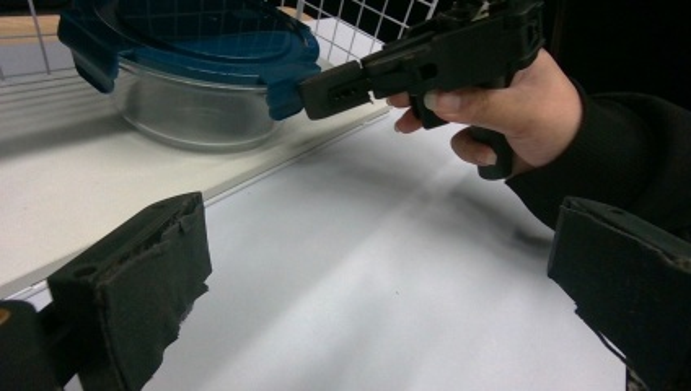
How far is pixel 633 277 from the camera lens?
0.07 m

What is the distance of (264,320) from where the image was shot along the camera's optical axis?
0.603 feet

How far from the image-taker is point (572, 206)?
8.3 centimetres

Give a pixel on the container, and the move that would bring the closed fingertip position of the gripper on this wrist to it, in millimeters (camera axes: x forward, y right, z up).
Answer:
[186, 106], offset (96, -104, 61)

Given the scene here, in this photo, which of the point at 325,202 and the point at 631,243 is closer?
the point at 631,243

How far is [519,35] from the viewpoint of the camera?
176mm

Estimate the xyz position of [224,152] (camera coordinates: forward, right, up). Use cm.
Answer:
(25.0, -8.6, 3.1)

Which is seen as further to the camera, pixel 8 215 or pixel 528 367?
pixel 528 367

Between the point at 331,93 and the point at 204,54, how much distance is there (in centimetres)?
7.6

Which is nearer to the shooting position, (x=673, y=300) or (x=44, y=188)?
(x=673, y=300)

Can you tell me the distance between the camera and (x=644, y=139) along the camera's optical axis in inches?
8.70

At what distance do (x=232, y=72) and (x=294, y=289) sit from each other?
0.418 ft

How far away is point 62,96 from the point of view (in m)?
0.24

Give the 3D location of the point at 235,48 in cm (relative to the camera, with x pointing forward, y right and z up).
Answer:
(22.0, -6.9, 9.2)

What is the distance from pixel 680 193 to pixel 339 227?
0.700ft

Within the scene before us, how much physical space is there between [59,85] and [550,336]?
1.239 ft

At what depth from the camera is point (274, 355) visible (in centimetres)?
17.2

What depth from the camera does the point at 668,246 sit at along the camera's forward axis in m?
0.07
